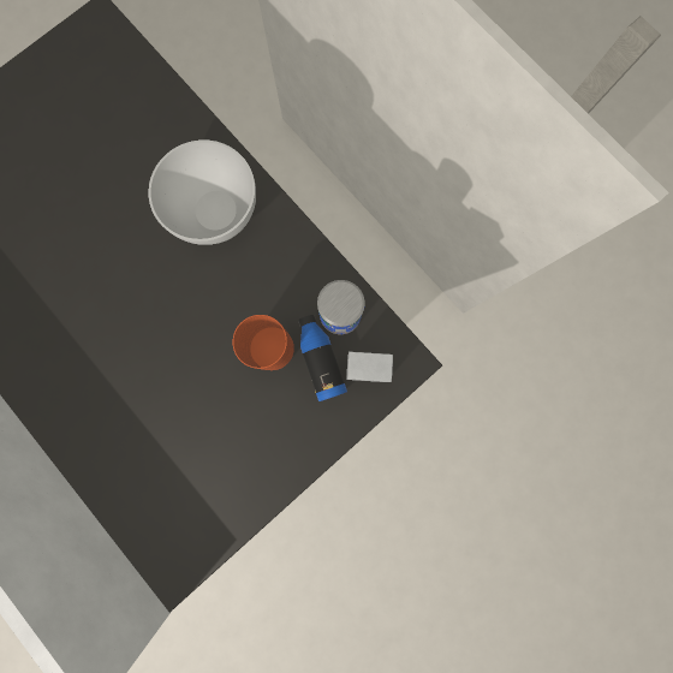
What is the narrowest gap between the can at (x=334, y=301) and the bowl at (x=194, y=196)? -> 7 inches
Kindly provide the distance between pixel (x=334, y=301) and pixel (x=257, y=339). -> 7 inches
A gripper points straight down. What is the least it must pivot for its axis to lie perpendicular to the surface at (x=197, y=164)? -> 61°
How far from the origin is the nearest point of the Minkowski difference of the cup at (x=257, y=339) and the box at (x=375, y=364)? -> 4 inches
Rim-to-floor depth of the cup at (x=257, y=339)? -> 5 inches
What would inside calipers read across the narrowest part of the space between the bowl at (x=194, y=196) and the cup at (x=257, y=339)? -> 6 inches
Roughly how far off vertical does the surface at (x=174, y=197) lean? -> 37°
